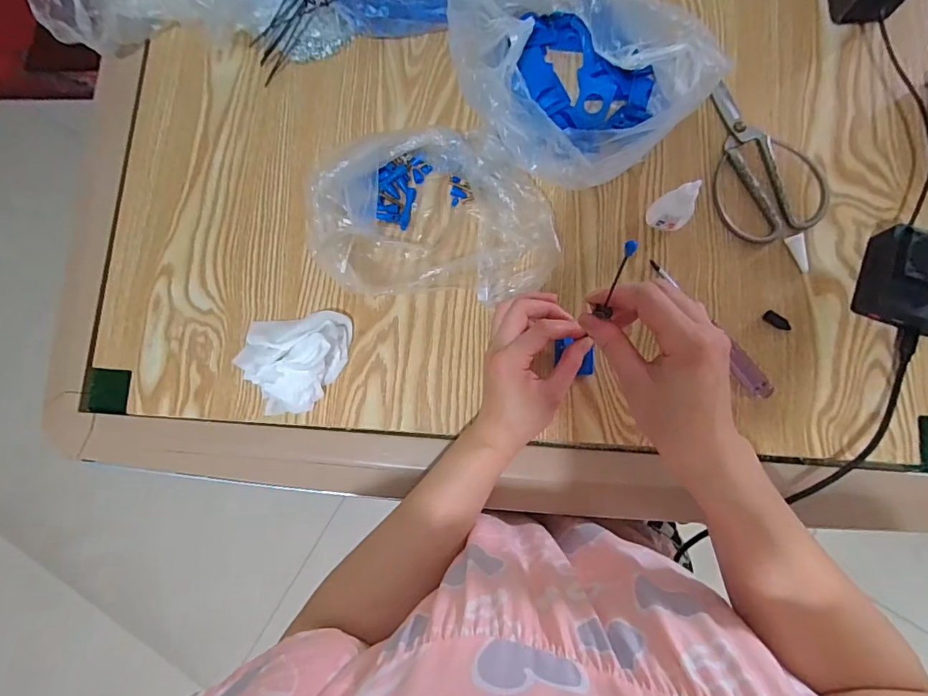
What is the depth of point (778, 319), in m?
0.419
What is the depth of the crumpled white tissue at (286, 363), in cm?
42.6
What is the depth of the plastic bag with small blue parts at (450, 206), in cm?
41.9
